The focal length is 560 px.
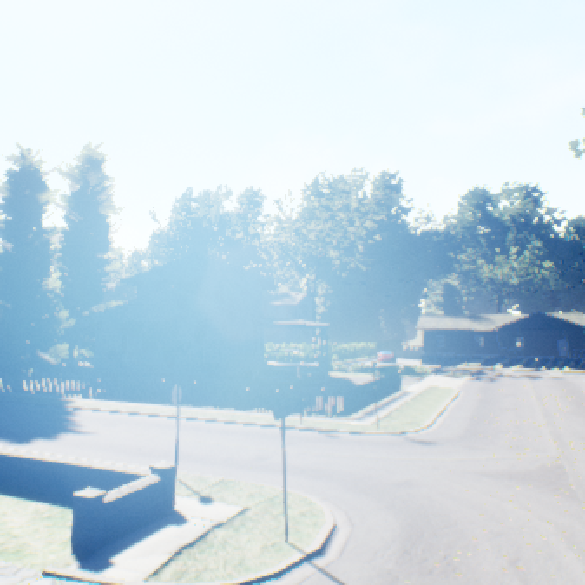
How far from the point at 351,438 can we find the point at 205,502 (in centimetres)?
1006

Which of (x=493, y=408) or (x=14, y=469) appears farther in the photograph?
(x=493, y=408)

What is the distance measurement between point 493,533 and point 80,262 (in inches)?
2166

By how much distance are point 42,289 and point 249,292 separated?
17.4m

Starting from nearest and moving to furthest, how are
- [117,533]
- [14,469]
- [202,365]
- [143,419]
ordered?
[117,533]
[14,469]
[143,419]
[202,365]

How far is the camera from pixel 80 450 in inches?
731

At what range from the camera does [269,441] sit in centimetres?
2130

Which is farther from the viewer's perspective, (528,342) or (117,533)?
(528,342)

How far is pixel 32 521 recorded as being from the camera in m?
11.7

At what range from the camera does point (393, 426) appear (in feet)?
82.6

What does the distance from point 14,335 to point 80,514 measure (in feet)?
87.5

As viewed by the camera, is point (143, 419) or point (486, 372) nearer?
point (143, 419)

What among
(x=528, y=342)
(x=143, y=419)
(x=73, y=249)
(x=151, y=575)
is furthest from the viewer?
(x=528, y=342)

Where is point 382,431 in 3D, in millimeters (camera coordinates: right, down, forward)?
(3212, 5128, 23780)

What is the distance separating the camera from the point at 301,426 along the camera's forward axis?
24.3 m

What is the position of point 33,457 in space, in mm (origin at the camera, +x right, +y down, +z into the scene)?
(-6450, 4012, 13756)

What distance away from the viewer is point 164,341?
36.0 metres

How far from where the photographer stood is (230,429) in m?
23.6

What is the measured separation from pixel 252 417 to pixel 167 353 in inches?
457

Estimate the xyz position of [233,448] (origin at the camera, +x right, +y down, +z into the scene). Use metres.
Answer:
(-2.18, 5.08, 19.81)

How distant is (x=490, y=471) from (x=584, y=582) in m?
7.60

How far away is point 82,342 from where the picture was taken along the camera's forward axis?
203ft

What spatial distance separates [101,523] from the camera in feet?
34.3
